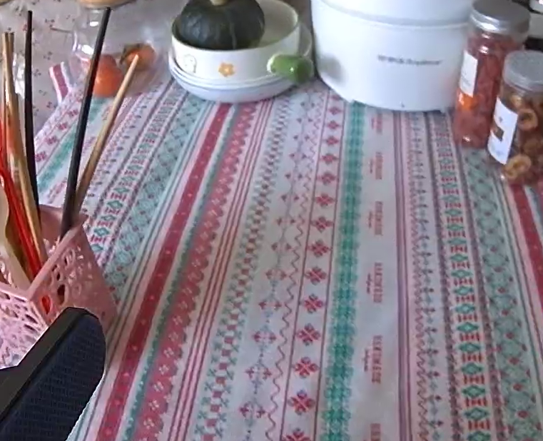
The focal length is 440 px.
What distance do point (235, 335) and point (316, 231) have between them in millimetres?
124

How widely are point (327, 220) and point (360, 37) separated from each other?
7.75 inches

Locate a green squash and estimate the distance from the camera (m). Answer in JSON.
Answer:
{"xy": [220, 20], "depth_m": 0.554}

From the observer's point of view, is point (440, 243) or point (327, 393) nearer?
point (327, 393)

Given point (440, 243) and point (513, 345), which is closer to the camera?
point (513, 345)

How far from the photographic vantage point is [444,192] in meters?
0.48

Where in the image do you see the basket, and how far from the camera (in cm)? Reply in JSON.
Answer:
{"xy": [44, 282], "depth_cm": 30.3}

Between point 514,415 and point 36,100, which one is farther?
point 36,100

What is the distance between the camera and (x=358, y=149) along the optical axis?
53.4 centimetres

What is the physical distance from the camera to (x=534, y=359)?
34.0 cm

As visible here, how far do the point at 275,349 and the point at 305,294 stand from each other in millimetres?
56

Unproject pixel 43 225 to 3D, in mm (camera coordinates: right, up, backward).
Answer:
(-164, -7, -355)

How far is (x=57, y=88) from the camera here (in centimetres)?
74.5

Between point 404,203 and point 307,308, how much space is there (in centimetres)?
14.6

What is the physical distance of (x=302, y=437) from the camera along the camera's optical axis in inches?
12.76

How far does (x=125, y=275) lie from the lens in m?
0.43

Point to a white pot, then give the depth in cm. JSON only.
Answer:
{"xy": [402, 31], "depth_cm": 48.5}

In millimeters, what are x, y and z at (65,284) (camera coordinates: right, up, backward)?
(-138, -45, -333)

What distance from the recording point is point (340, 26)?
1.718ft

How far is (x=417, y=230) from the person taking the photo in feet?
1.47
